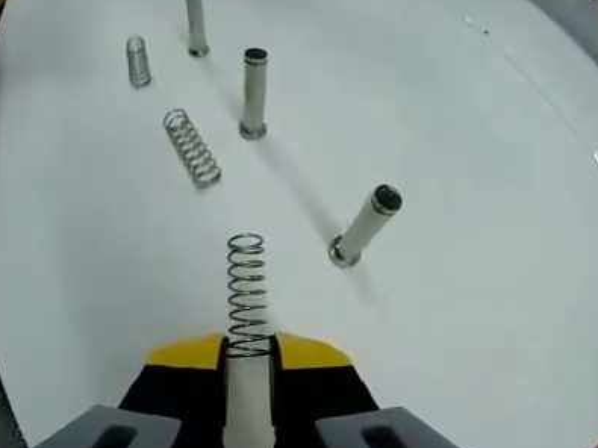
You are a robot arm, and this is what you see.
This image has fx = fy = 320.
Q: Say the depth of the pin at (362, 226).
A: 131 mm
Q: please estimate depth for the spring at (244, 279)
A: 151 mm
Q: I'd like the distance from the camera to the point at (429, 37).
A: 293 mm
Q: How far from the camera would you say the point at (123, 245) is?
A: 146 mm
